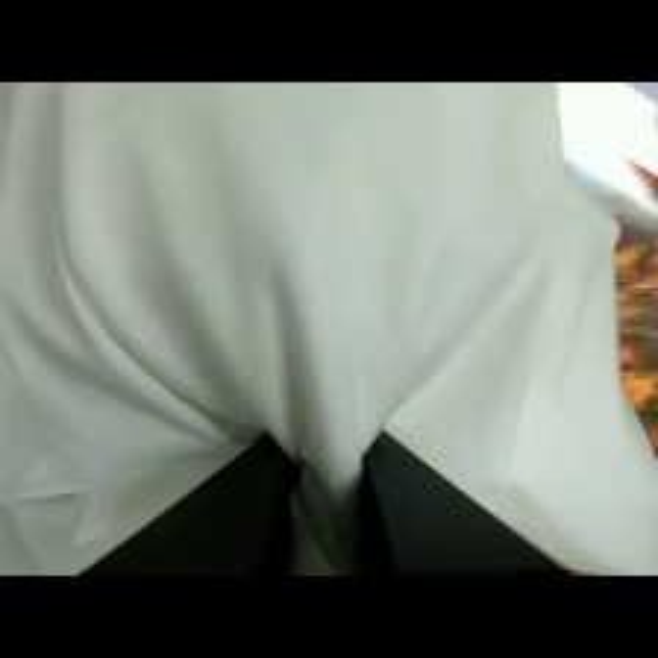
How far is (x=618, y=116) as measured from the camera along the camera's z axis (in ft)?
0.967

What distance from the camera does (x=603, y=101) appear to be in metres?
0.293
